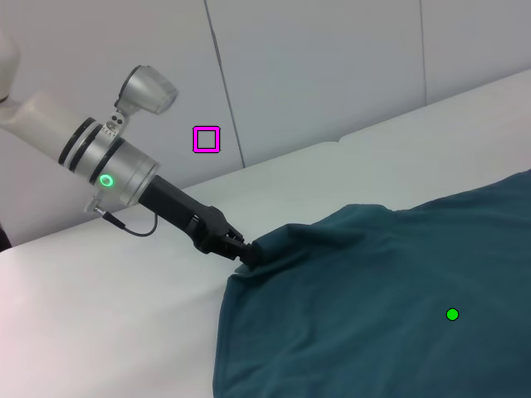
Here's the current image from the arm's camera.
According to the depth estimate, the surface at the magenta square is 34.7 in from the camera.
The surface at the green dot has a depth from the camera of 17.9 in.
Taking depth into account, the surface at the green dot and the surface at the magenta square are 21.7 in apart.
